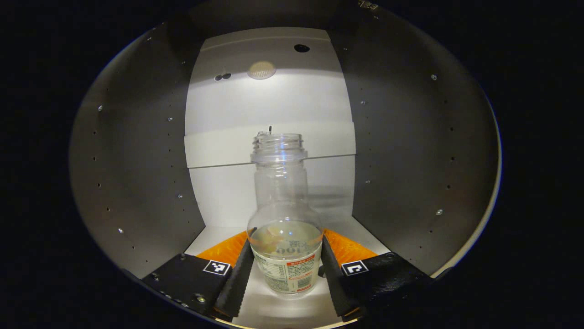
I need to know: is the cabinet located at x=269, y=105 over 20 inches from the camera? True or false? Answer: False
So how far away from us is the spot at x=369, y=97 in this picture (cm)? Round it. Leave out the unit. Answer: 19
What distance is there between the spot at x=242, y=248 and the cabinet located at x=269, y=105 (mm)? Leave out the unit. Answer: 247
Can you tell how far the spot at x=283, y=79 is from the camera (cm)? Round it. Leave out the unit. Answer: 24
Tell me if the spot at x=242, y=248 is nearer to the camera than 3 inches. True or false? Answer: False
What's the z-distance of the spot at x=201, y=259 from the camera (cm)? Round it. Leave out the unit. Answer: 7
